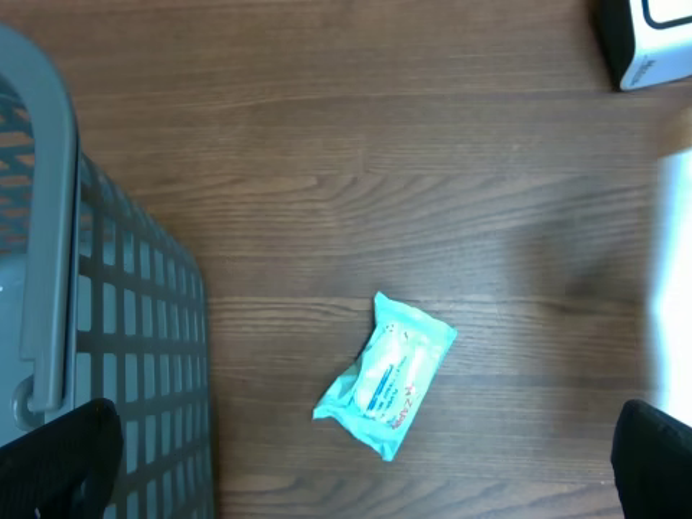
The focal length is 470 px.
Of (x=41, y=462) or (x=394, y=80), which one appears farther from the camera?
(x=394, y=80)

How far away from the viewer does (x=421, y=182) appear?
1.525ft

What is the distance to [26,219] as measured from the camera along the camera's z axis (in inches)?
15.42

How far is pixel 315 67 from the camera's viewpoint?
0.503m

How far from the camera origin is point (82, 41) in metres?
0.537

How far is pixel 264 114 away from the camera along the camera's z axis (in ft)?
1.629

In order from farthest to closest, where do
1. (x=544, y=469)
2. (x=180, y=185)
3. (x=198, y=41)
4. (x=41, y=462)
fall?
(x=198, y=41), (x=180, y=185), (x=544, y=469), (x=41, y=462)

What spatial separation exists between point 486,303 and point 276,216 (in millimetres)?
221

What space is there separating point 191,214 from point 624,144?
17.32 inches

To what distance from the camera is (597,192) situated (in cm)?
44.6

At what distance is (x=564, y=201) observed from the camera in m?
0.447

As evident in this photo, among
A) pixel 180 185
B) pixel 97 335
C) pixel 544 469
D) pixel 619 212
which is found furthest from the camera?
pixel 180 185

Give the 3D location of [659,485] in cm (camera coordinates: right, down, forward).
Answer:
(5.3, 3.8, 7.6)

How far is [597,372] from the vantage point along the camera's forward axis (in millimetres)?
413

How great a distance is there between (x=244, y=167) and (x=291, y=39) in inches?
6.10

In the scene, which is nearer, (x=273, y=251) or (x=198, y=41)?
(x=273, y=251)

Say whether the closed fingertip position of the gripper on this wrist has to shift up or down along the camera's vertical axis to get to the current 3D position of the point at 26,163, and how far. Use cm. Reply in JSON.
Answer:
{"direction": "up", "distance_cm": 9.9}

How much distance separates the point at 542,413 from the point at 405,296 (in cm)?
16.0

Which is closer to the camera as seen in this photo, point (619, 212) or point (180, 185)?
point (619, 212)

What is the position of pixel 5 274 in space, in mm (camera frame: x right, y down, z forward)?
(-325, 15, 452)

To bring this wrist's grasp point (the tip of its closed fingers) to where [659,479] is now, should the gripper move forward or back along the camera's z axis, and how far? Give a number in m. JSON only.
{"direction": "back", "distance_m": 0.019}

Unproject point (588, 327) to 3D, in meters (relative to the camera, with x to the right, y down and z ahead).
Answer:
(0.223, 0.063, 0.422)

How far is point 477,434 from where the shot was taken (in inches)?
16.24

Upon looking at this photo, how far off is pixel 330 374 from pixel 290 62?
0.330m

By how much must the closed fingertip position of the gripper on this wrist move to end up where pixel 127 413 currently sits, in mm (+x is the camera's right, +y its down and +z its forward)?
(-119, 49, 158)

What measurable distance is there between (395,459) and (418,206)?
0.774 ft

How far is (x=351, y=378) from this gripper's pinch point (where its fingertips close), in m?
0.320
